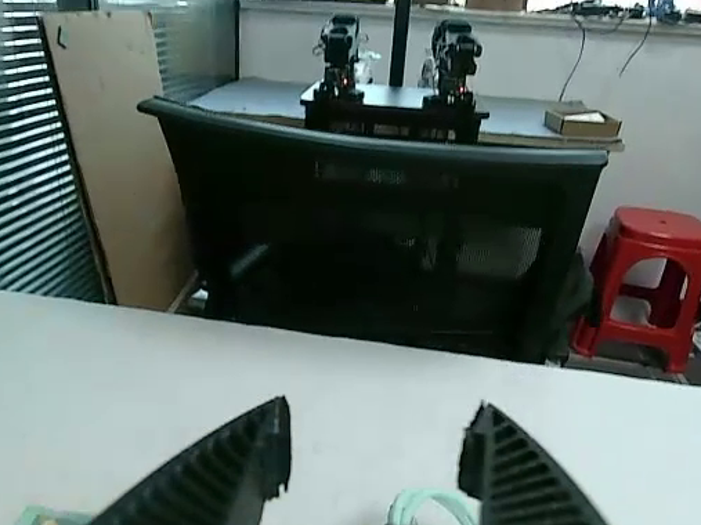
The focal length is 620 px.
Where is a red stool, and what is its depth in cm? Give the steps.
Position in the image: (639, 234)
Opposite edges: (632, 341), (661, 210)
Apparent span = √((661 − 632)² + (341 − 210)²) = 134 px
True span ≈ 40.5 cm
Depth = focal length × true span ÷ apparent span = 620 × 40.5 ÷ 134 = 187.4 cm
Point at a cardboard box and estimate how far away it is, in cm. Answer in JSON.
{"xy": [566, 119], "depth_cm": 151.0}
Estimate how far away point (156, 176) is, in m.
1.435
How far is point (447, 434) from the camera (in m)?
0.474
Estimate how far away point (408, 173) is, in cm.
57.6
